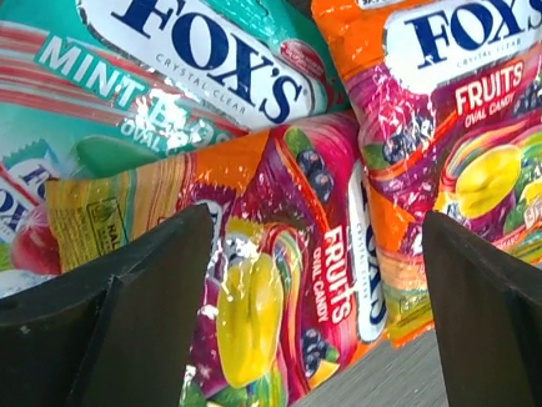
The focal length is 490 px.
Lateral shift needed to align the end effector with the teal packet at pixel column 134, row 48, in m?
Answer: Probably 0.060 meters left.
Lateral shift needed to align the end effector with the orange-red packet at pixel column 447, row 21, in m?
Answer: Probably 0.052 meters right.
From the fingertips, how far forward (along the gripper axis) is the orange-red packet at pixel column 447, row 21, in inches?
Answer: The orange-red packet at pixel column 447, row 21 is 3.3 inches ahead.
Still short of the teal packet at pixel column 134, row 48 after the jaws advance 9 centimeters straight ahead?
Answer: no
